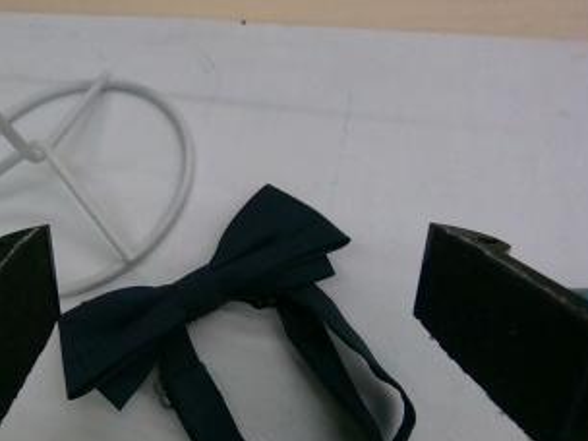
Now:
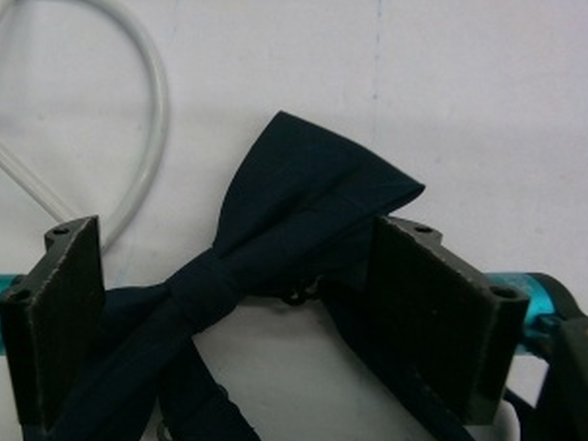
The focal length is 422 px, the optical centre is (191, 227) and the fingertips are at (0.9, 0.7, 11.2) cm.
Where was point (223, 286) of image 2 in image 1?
[212, 289]
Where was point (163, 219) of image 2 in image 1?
[180, 246]
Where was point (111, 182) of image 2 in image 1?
[147, 218]
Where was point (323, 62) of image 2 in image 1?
[303, 156]
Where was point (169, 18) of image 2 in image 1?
[202, 115]
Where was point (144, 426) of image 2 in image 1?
[143, 379]
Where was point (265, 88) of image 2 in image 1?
[261, 168]
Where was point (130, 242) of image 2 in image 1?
[154, 259]
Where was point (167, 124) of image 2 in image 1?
[190, 184]
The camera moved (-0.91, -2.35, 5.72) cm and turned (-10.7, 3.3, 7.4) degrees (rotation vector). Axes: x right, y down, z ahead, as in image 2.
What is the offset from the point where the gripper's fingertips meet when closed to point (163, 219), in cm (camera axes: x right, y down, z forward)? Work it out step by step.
In image 1: (180, 246)
Lens distortion: small
With the camera's turn undone = (180, 246) rotated by (10.7, -3.3, -7.4) degrees = (153, 170)
Disparity in y = 170 - 219 = -49 px
Pixels from centre = 170 - 227 = -57 px
Depth = (focal length * move down - pixels from centre * move ahead) / disparity = (422 * (-2.35) - (-57) * 5.72) / (-49) = (-991.7 - (-326.04)) / (-49) = -665.66 / (-49) = 13.6 cm
Right of the camera = (x - centre x) * depth / focal length = (163 - 191) * 13.6 / 422 = -0.9 cm
Down from the camera = (y - centre y) * depth / focal length = (219 - 227) * 13.6 / 422 = -0.3 cm
Offset = (right, down, depth) - fingertips = (-0.9, -0.3, 13.6) - (0.9, 0.7, 11.2) = (-1.8, -1.0, 2.4) cm
Would closing now pinch that exact spot? no
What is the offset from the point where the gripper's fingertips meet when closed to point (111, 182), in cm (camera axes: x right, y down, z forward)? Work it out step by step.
In image 1: (147, 218)
Lens distortion: small
With the camera's turn undone = (147, 218) rotated by (10.7, -3.3, -7.4) degrees = (115, 145)
Disparity in y = 145 - 182 = -37 px
Pixels from centre = 145 - 227 = -82 px
Depth = (focal length * move down - pixels from centre * move ahead) / disparity = (422 * (-2.35) - (-82) * 5.72) / (-37) = (-991.7 - (-469.04)) / (-37) = -522.66 / (-37) = 14.1 cm
Right of the camera = (x - centre x) * depth / focal length = (111 - 191) * 14.1 / 422 = -2.7 cm
Down from the camera = (y - centre y) * depth / focal length = (182 - 227) * 14.1 / 422 = -1.5 cm
Offset = (right, down, depth) - fingertips = (-2.7, -1.5, 14.1) - (0.9, 0.7, 11.2) = (-3.6, -2.2, 2.9) cm
Would closing now pinch that exact spot? no
